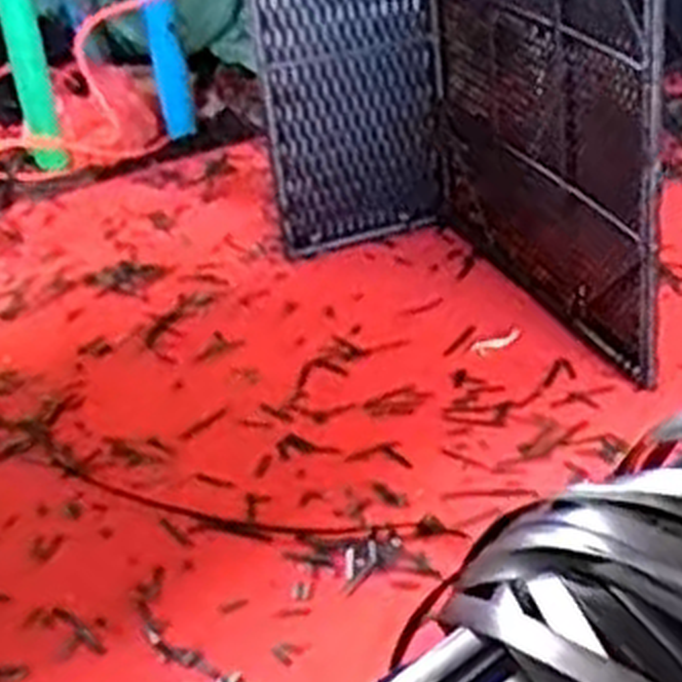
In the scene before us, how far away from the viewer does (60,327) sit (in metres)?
1.785

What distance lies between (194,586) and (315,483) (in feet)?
0.669

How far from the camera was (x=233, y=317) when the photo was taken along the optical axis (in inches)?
69.60

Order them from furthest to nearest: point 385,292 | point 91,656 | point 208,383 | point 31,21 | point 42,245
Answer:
point 31,21
point 42,245
point 385,292
point 208,383
point 91,656

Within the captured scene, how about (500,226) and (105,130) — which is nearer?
(500,226)

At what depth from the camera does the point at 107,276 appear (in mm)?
1876

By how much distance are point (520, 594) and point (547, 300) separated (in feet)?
4.608

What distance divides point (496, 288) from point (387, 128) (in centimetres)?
31.7

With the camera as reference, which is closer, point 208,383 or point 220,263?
point 208,383

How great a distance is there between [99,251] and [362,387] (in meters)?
0.567

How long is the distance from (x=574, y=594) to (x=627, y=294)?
121.4 cm

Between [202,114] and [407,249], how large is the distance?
694 millimetres

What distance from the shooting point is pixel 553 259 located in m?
1.717

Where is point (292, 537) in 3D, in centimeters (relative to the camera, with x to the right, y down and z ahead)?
(-5.1, 21.3, 134.0)

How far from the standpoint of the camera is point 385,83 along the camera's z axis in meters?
1.846

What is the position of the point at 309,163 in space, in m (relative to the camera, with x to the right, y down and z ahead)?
(-0.046, -0.267, 1.856)

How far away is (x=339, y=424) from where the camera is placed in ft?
4.959

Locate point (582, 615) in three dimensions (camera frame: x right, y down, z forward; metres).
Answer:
(0.064, 0.073, 0.319)

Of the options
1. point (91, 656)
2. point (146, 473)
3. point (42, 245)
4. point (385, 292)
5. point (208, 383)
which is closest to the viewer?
point (91, 656)

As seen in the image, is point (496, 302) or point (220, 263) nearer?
point (496, 302)

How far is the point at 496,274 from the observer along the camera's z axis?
1.808m

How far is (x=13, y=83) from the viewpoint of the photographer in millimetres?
2320

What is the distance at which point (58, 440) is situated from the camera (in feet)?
5.032
